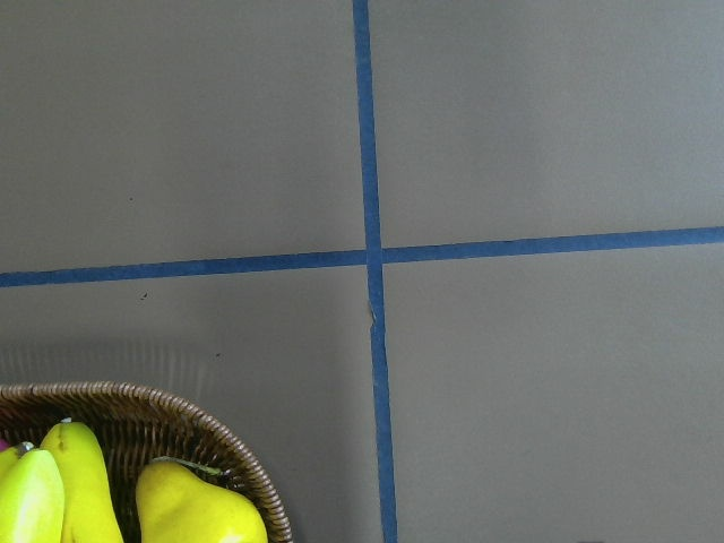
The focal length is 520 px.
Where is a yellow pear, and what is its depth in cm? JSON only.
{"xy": [182, 508], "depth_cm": 28.5}
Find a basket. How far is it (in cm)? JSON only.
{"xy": [139, 423], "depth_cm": 33.7}
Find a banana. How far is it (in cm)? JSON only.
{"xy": [88, 519], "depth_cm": 28.4}
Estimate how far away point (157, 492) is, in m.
0.300
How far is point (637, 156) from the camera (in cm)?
33.2
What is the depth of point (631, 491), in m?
0.330
